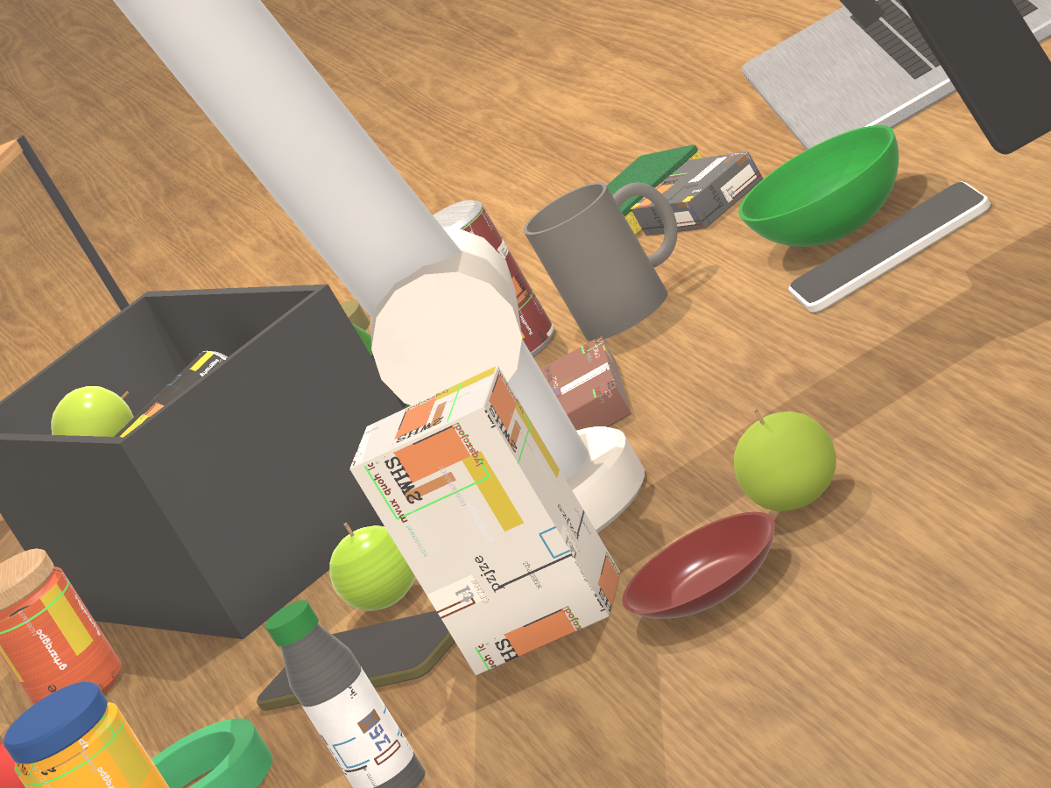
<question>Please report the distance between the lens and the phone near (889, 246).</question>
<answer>9.4 ft</answer>
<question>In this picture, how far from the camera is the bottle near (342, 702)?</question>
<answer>8.1 ft</answer>
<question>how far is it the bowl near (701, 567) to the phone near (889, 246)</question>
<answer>1.4 ft</answer>
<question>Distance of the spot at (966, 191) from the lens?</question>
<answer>9.5 ft</answer>
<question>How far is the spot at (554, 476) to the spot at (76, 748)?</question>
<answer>1.1 ft</answer>
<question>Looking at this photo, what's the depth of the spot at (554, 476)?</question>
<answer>8.5 ft</answer>
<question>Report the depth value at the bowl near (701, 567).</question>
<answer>8.3 ft</answer>
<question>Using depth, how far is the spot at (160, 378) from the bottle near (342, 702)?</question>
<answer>2.5 ft</answer>
